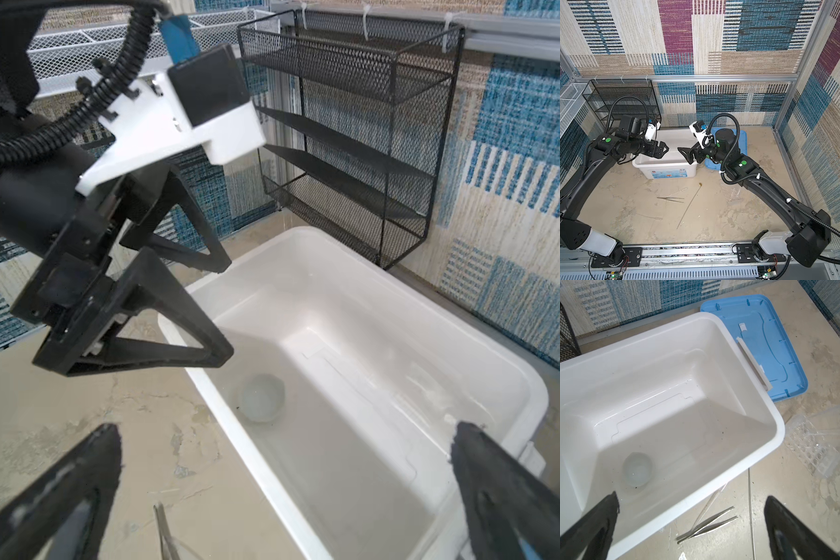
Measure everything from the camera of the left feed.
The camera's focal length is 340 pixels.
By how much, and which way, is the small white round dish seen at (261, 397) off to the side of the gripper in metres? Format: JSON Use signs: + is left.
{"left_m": 0.032}
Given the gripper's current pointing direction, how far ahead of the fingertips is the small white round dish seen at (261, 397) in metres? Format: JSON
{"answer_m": 0.279}
